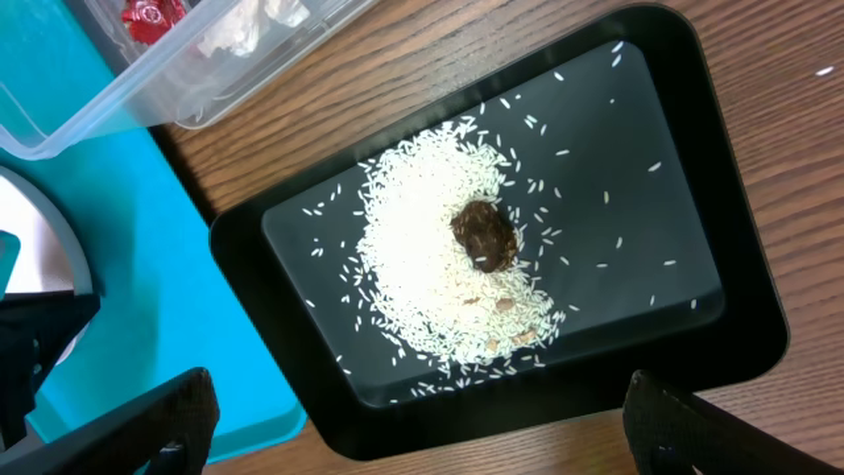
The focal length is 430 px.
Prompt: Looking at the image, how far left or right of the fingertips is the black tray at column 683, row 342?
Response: Right: 15.2cm.

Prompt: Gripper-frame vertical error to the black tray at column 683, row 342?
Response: Down: 8.6cm.

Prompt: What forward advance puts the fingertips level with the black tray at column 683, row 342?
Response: About 12.6cm.

